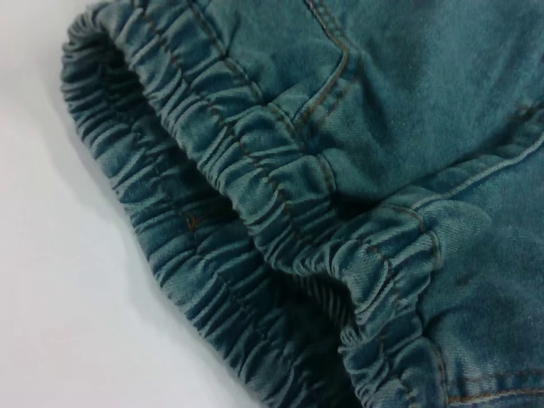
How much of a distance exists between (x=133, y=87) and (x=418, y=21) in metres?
0.14

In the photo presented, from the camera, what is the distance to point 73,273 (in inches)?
7.25

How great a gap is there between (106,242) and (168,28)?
0.08 metres

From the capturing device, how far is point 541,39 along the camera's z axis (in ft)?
0.85

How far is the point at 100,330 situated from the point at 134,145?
67 mm

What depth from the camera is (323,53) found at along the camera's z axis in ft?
0.73

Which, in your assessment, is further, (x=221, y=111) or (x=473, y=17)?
(x=473, y=17)

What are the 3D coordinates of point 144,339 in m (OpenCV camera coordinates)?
(-0.043, 0.047, 0.184)

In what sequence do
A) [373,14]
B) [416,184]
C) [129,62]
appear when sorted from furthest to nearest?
[373,14], [416,184], [129,62]

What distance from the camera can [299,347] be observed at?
0.19 m

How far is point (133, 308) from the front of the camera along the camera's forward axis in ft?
0.61

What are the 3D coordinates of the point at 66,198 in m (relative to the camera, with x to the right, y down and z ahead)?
(-0.074, -0.003, 0.193)

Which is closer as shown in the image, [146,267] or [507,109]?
[146,267]

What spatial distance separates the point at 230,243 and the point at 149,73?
68 mm

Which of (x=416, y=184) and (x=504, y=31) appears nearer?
(x=416, y=184)

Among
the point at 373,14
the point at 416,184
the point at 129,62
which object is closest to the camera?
the point at 129,62

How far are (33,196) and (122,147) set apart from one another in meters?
0.04

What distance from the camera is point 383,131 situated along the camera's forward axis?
0.21 m

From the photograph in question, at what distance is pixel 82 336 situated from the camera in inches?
7.02

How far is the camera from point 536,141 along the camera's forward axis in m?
0.24

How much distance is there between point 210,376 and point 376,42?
6.34 inches

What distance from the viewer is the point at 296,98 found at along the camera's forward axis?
20.7 centimetres

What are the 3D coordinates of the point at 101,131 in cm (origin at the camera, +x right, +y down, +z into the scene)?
(-6.1, -2.8, 19.1)
